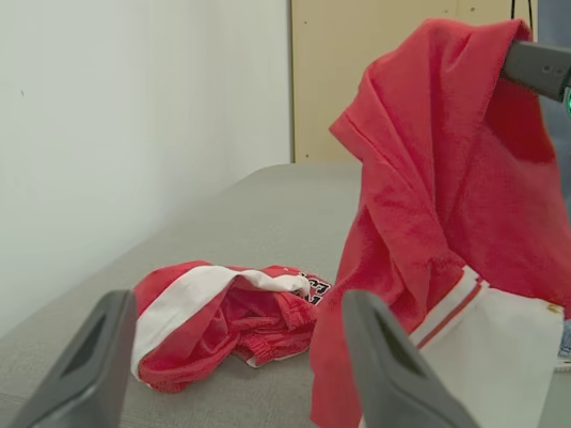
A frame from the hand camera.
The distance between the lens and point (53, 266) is 0.941 m.
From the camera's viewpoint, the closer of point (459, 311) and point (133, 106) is point (459, 311).
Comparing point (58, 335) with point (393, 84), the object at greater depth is point (58, 335).
